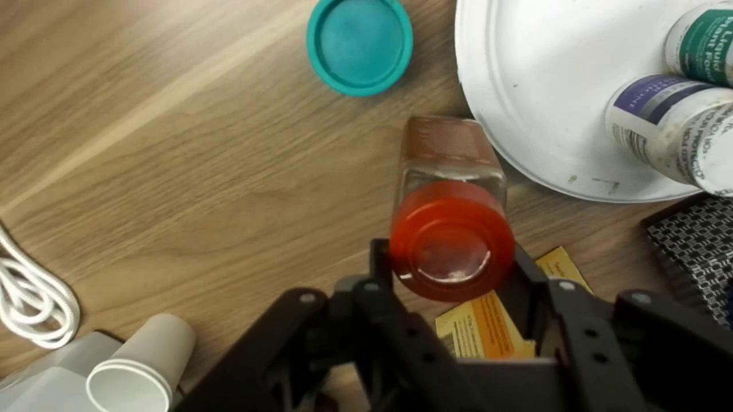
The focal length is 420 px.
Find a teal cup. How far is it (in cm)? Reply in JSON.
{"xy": [359, 46], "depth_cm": 20.4}
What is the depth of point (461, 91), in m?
0.26
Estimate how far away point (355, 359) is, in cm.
12.1
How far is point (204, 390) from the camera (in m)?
0.09
